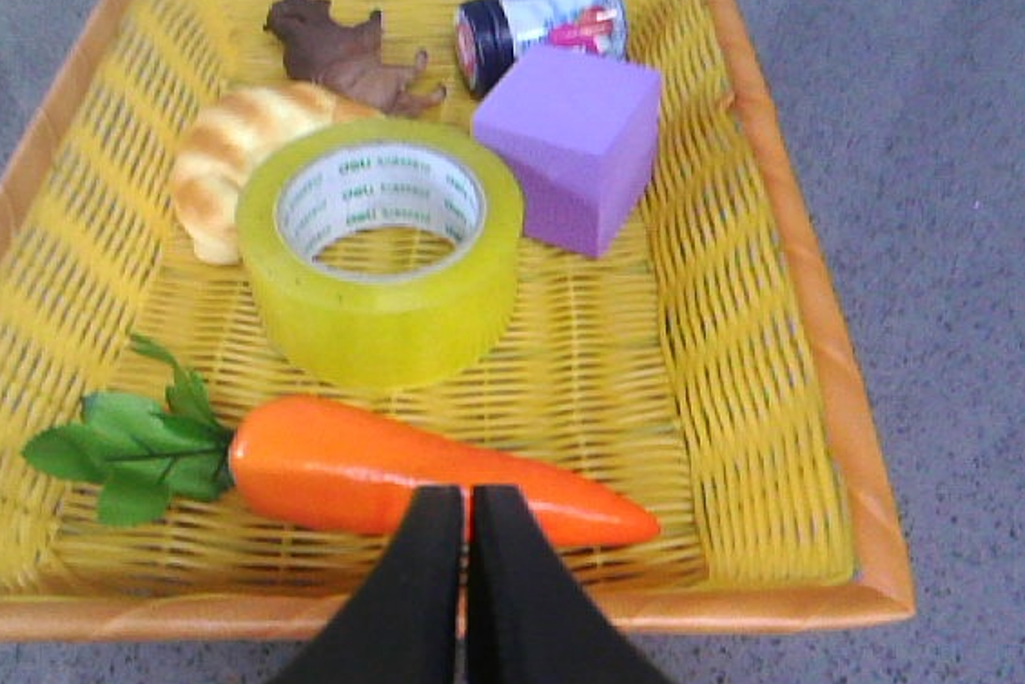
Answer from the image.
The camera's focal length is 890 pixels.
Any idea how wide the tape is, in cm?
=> about 9.9cm
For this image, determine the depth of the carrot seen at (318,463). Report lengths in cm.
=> about 27.8cm
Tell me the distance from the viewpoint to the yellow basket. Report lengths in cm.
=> about 33.9cm
